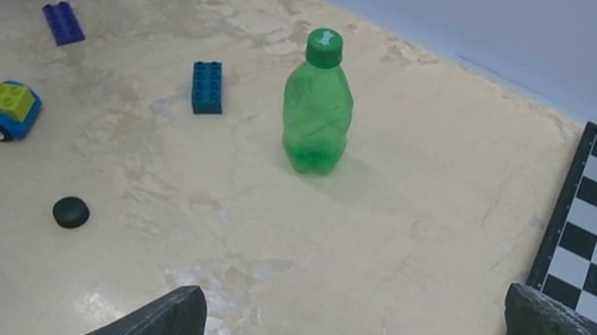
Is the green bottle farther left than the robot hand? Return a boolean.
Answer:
true
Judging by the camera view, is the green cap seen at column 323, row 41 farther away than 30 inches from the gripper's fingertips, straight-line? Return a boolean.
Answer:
false
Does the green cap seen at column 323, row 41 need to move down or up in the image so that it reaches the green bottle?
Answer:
down
